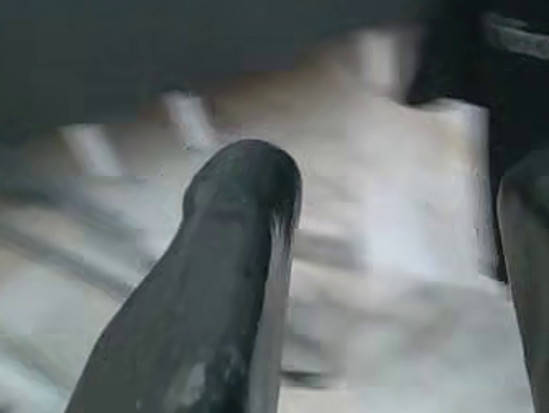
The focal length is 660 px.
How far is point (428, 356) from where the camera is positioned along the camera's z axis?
95.6cm

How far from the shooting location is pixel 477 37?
595mm

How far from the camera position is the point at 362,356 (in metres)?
0.978

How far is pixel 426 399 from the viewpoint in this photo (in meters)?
0.914
